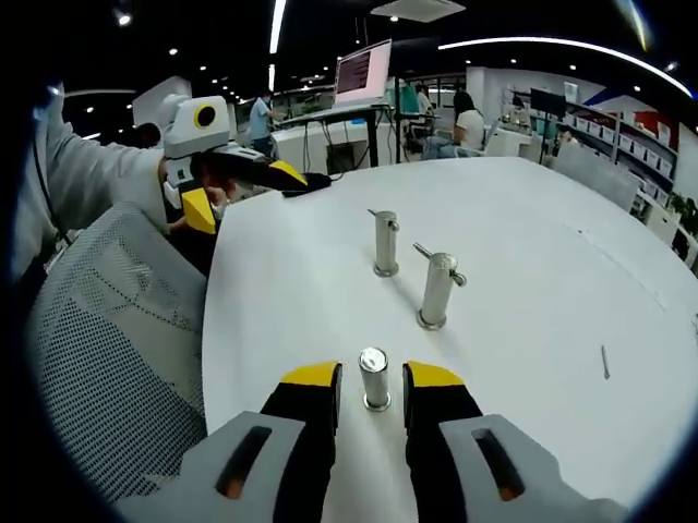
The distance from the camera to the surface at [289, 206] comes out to 40.8 cm.
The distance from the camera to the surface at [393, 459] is 10.2 cm.
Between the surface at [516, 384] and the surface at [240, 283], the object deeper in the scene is the surface at [240, 283].
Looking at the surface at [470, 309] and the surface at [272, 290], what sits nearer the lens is the surface at [470, 309].
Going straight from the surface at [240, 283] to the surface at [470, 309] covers 24.6 cm.
